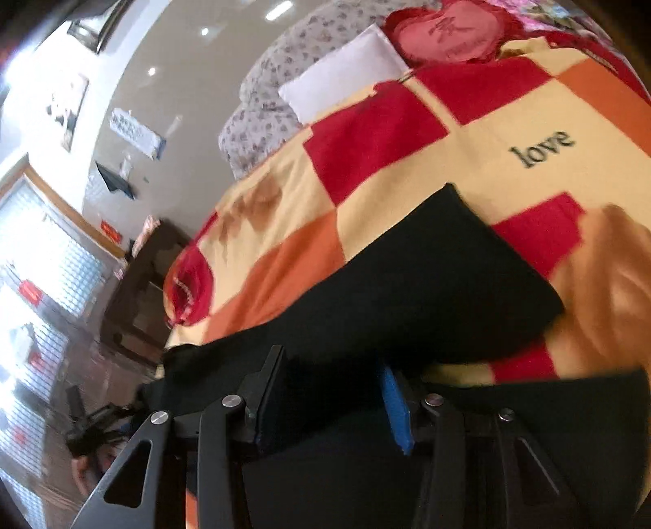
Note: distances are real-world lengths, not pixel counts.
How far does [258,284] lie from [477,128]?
0.838ft

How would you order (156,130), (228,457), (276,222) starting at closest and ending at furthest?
(228,457), (276,222), (156,130)

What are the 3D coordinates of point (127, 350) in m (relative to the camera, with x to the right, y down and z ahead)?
(-1.694, 0.526, 1.582)

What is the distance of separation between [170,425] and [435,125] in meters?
0.253

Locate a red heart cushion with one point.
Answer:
(452, 32)

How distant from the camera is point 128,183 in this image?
4.203ft

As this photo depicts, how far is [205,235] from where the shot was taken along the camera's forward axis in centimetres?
37.7

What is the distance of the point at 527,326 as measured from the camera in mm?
84

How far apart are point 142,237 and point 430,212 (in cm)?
191.5

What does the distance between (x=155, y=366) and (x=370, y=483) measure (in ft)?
7.855

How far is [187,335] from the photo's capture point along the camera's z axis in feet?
1.234

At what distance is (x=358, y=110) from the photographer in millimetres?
204

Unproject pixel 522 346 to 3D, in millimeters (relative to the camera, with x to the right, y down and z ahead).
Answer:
(85, 25, 83)

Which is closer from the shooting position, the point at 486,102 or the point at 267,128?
the point at 486,102

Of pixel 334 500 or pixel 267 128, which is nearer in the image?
pixel 334 500

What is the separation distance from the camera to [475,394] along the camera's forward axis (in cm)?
8.2

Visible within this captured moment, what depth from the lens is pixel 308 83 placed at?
0.580 metres

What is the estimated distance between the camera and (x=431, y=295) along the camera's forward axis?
11.0 cm
